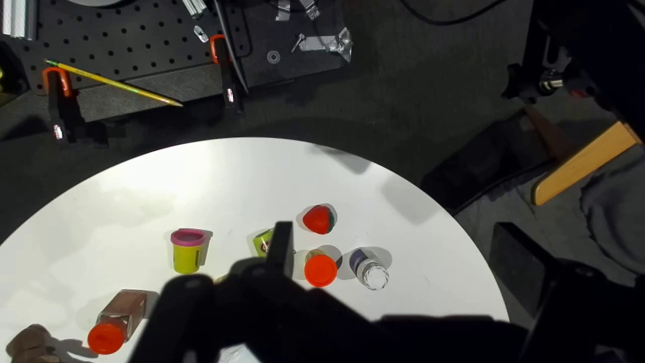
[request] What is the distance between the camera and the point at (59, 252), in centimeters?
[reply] Approximately 55.8 centimeters.
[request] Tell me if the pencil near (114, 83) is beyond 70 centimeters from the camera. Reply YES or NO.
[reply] NO.
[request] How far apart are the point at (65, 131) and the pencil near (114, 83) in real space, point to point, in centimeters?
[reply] Approximately 9.1 centimeters.
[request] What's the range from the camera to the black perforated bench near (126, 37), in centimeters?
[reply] Approximately 51.2 centimeters.
